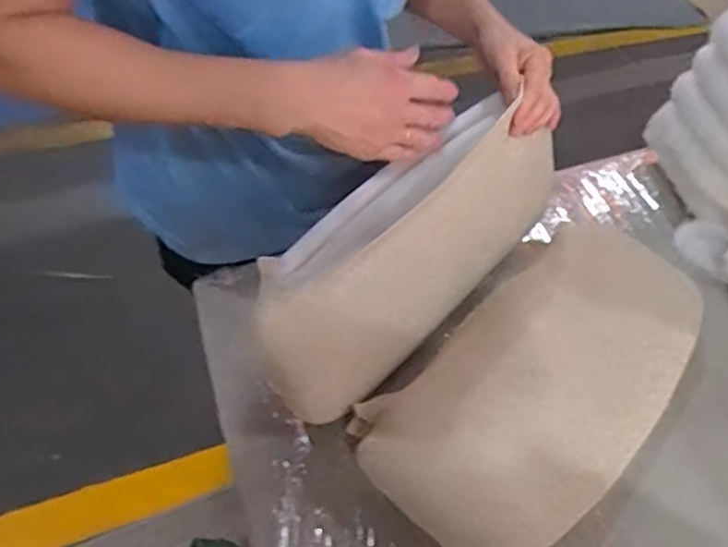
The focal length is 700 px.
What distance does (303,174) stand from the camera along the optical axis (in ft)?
2.88

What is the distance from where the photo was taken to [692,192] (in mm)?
912

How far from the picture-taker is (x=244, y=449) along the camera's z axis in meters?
0.79

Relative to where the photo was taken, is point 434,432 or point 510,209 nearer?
point 434,432

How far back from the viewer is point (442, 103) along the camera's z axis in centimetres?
65.2

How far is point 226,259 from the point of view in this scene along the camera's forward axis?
37.52 inches

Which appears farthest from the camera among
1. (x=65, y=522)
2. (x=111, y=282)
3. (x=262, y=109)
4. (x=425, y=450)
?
(x=111, y=282)

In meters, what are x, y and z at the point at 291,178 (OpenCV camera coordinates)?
(-0.082, -0.115, 0.879)

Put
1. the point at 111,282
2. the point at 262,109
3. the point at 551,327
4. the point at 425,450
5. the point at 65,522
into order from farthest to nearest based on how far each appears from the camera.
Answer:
the point at 111,282 → the point at 65,522 → the point at 551,327 → the point at 425,450 → the point at 262,109

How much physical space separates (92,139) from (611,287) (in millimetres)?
2215

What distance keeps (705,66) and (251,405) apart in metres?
0.71

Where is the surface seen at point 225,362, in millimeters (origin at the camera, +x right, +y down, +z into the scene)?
(-153, 103, 869)

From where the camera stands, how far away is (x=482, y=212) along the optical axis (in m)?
0.78

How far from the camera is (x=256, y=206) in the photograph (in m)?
0.90

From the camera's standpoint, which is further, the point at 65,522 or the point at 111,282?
the point at 111,282

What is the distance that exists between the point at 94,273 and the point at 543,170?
5.721ft

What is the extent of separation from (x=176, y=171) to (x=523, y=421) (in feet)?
1.61

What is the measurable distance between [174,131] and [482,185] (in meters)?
0.35

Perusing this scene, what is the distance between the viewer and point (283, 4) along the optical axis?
0.68m

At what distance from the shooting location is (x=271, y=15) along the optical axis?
681 mm

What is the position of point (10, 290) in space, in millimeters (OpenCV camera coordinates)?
(-991, 45, 2280)

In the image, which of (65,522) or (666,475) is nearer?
(666,475)

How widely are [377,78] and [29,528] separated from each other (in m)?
1.43
